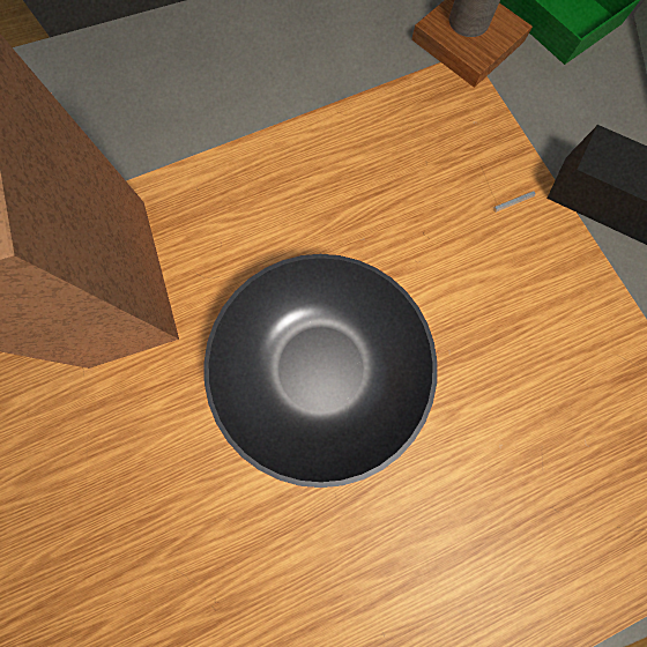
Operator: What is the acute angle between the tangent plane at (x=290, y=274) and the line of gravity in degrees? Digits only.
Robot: 31
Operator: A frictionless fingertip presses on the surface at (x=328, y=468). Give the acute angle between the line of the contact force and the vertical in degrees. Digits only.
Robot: 57
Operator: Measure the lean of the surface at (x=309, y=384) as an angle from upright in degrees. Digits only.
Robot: 90
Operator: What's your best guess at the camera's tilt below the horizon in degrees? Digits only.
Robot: 77
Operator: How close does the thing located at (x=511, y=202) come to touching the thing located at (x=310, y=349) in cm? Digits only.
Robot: 12
